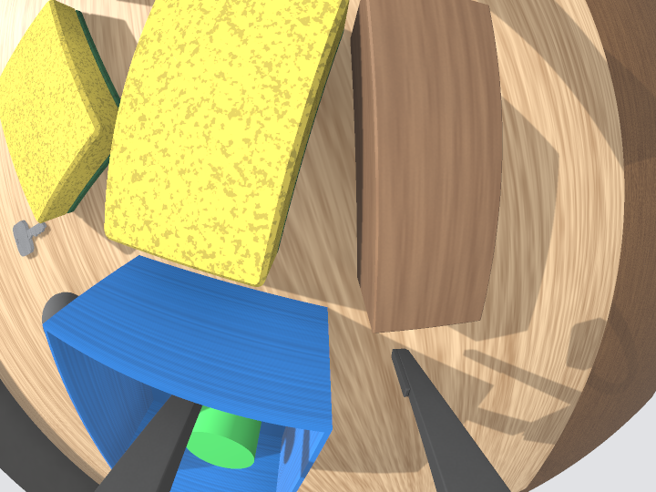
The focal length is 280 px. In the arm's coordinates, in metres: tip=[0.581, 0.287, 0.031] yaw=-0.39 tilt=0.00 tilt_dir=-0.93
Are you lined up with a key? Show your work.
Key: at (26, 236)
Where the gripper would land: (310, 312)
Error right in the picture ≈ -0.216 m
Error up in the picture ≈ 0.043 m
Picture right, in the arm's axes = (cos(yaw), sin(yaw)) = (cos(-0.39), sin(-0.39)) = (0.925, -0.380)
Picture up, in the arm's axes = (-sin(yaw), cos(yaw)) = (0.380, 0.925)
Move = error right × picture right + error up × picture up = -0.216 × (0.925, -0.380) + 0.043 × (0.380, 0.925) = (-0.183, 0.122) m
Goal = tip + move = (0.581, 0.287) + (-0.183, 0.122) = (0.398, 0.409) m
Length of the move = √((-0.183)² + 0.122²) = 0.220 m
Lined up (within 0.02 m)? 0.220 ≥ 0.02, so no
